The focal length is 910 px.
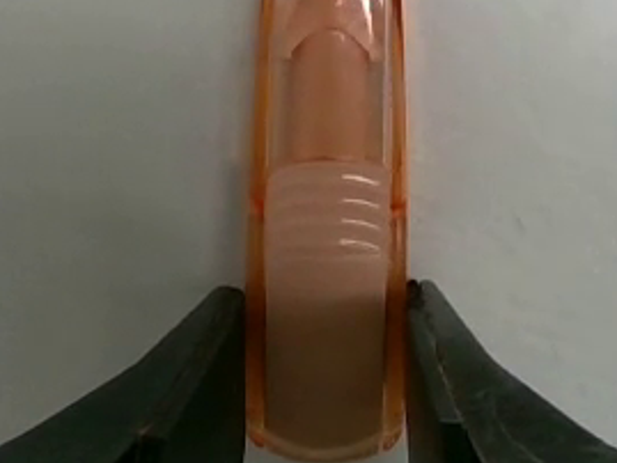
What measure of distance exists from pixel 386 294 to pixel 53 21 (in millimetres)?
68

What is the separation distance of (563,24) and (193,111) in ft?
0.201

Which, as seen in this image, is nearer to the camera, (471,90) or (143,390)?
(143,390)

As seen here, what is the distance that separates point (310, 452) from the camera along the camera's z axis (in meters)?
0.144

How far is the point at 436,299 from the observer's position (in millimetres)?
134

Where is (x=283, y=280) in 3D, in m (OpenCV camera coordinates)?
(-0.004, 0.007, 0.138)

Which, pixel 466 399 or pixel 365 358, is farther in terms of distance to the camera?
pixel 365 358

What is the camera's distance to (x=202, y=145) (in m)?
0.148

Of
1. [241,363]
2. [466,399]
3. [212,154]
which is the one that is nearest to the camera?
[466,399]

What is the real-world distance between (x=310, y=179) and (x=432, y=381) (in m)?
0.045

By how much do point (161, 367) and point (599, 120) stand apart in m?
0.083

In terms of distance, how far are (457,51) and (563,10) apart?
0.060ft

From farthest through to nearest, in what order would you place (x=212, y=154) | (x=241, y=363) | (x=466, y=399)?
1. (x=212, y=154)
2. (x=241, y=363)
3. (x=466, y=399)

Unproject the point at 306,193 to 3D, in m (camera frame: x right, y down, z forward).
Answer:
(0.000, -0.006, 0.136)

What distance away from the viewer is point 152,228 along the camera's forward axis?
151 mm

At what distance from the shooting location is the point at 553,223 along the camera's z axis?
150mm

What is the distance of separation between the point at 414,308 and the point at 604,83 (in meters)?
0.051

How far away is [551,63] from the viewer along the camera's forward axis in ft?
0.473

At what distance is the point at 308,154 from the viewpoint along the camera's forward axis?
136 millimetres

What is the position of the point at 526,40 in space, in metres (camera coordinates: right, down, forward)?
(0.035, -0.031, 0.143)

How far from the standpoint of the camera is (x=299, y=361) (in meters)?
0.140

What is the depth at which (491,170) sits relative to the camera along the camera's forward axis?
0.485ft
